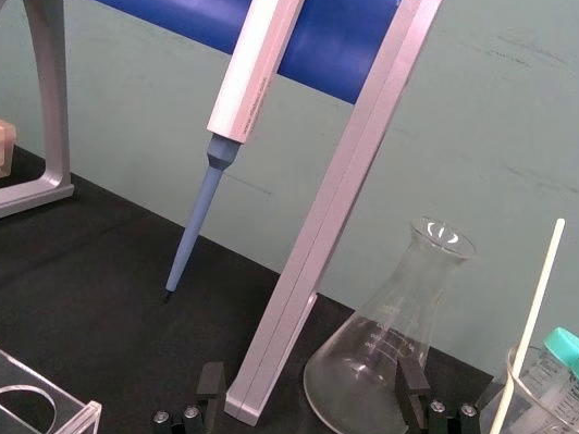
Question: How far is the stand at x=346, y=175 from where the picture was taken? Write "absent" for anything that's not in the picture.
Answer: ~0.246 meters

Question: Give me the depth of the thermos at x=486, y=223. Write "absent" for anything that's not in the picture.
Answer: absent

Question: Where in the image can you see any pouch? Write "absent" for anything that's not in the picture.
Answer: absent

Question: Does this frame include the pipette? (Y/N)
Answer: Y

